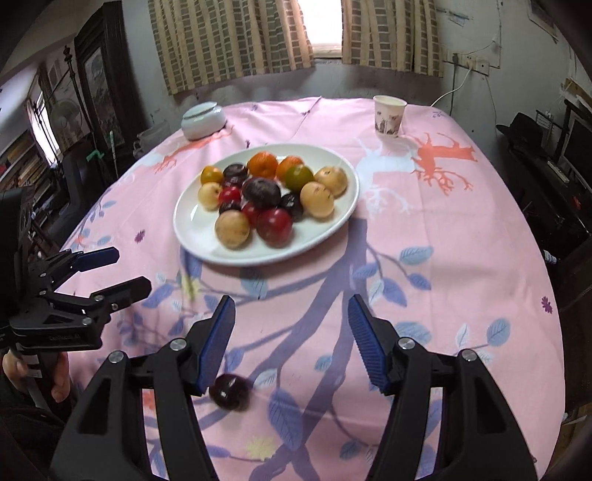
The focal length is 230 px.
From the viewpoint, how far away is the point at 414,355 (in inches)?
2.60

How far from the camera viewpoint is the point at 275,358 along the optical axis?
0.589ft

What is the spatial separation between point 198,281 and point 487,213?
394 mm

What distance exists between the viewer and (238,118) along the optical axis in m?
0.617

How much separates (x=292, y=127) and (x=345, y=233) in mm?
371

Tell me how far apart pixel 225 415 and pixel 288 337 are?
0.093 meters

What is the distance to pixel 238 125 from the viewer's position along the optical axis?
56.4 cm

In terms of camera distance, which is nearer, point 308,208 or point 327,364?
point 327,364

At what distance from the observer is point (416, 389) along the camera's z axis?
5.1 centimetres

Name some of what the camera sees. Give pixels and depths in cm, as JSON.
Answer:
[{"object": "dark plum", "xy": [230, 391], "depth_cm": 14.4}, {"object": "white plate", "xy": [196, 222], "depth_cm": 30.0}, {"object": "paper cup", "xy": [389, 115], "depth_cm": 38.0}, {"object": "pale lidded jar", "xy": [204, 120], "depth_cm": 53.4}]

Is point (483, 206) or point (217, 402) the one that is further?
point (483, 206)

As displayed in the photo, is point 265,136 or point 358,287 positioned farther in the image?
point 265,136

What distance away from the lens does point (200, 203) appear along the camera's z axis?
0.312 m

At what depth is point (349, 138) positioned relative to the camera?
432mm

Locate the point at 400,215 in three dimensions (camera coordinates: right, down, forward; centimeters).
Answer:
(13.7, -3.4, 26.7)

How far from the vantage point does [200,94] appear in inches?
44.34

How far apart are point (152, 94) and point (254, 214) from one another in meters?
1.660

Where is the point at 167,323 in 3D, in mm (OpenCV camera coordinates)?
(-137, 89, 210)
